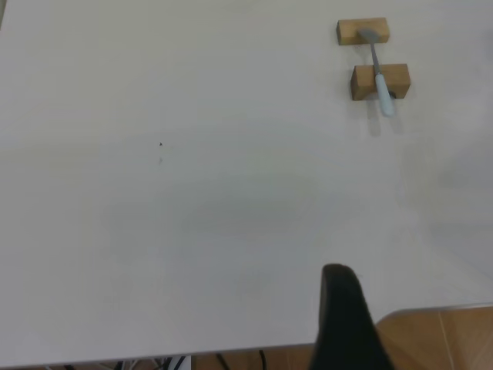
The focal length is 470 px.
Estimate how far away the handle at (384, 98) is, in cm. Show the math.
True size: about 5.2 cm
Edge pixels: (379, 74), (389, 117)
Size in the image = sqrt((389 - 379)^2 + (117 - 74)^2) = 44 px
Depth = focal length * true size / size in the image = 470 * 5.2 / 44 = 55.5 cm
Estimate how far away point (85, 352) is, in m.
0.452
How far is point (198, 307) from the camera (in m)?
0.465
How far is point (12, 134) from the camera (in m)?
0.564
